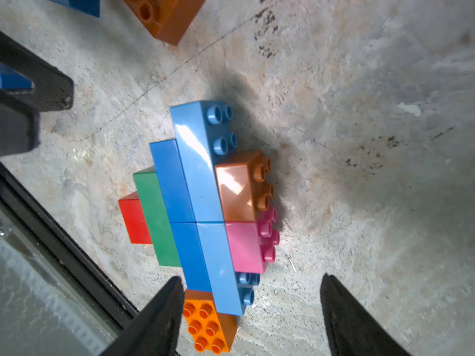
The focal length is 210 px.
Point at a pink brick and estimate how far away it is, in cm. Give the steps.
Location: (253, 238)
Edge pixels: (251, 222), (261, 273)
Span in the image = √((261 − 251)² + (273 − 222)²) = 52 px
Physical span ≈ 3.1 cm
Depth = focal length × physical span ÷ span in the image = 210 × 3.1 ÷ 52 = 12.5 cm
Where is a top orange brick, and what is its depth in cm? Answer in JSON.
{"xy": [164, 6], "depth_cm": 11.1}
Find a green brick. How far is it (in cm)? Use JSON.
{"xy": [146, 178], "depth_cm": 12.8}
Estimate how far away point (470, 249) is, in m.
0.12
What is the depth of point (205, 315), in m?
0.16
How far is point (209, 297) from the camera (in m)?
0.16
